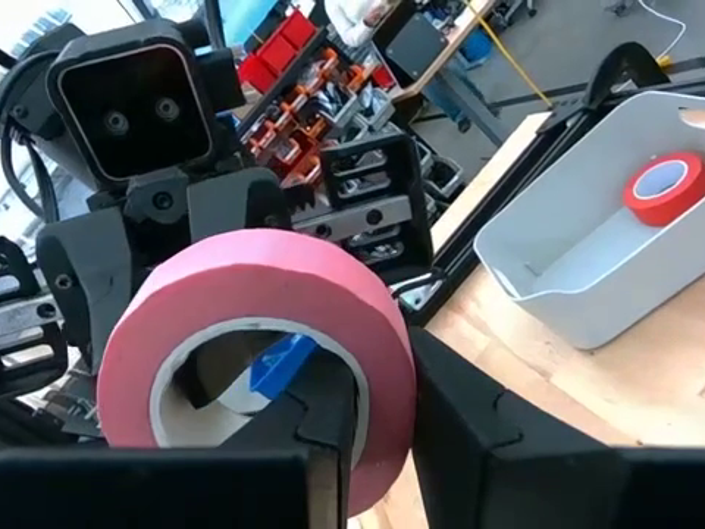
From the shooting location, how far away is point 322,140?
2.143m

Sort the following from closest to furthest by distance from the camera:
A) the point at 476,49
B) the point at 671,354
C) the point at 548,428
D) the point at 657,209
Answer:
the point at 548,428, the point at 671,354, the point at 657,209, the point at 476,49

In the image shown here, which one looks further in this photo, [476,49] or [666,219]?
[476,49]

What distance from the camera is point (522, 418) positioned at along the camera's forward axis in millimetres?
66

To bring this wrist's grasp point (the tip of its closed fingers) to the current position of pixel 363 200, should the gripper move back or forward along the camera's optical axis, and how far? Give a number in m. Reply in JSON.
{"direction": "forward", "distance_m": 0.075}

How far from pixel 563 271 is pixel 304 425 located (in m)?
0.456

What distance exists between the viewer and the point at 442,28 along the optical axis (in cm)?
217.1

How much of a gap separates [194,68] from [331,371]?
126 millimetres

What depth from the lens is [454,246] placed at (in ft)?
2.084

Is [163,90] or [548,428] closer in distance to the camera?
[548,428]

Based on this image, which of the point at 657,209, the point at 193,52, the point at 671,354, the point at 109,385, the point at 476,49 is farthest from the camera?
the point at 476,49

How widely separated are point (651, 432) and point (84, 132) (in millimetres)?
355

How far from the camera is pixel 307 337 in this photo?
0.092 meters

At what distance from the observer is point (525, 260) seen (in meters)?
0.478

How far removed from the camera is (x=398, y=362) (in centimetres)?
8.7

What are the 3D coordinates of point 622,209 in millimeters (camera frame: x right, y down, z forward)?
(254, -52, 461)

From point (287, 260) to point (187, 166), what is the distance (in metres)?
0.111

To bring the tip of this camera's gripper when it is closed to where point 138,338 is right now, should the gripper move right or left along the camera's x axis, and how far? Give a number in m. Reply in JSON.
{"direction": "left", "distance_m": 0.043}

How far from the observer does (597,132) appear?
43.2cm

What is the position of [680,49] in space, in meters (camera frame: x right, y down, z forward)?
(1.419, -0.933, 2.128)

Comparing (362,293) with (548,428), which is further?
(362,293)

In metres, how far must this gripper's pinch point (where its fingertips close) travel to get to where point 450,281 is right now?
0.498

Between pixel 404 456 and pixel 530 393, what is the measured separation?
1.137ft

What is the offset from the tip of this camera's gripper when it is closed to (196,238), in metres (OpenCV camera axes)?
(-0.053, -0.027, 0.034)

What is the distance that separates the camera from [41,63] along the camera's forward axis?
0.620ft

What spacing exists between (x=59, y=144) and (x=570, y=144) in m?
0.560

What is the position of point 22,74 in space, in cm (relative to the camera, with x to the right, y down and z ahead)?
(-13.6, -7.8, 18.8)
